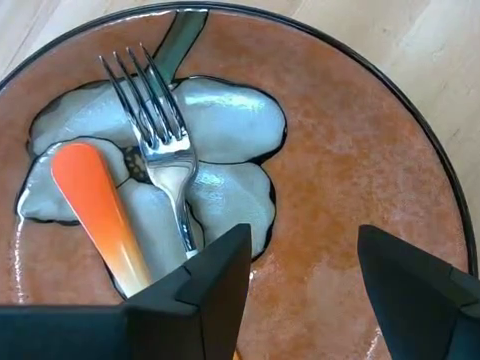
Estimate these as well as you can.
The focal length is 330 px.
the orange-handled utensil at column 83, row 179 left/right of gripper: left
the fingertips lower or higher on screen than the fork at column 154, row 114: lower
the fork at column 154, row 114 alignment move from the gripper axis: 61 mm left, 36 mm up
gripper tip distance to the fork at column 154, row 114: 84 mm
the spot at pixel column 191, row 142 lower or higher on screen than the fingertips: higher
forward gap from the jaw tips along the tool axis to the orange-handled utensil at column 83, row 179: 36 mm
